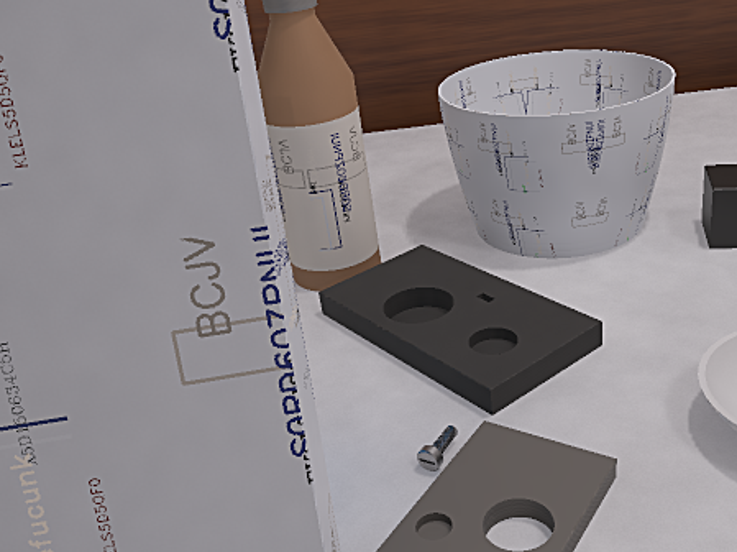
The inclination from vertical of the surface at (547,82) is 6°.
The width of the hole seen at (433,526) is 1.5 centimeters.
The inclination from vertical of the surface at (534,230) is 13°.
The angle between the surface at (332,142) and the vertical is 0°.
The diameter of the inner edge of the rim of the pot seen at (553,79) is 14.6 centimeters.
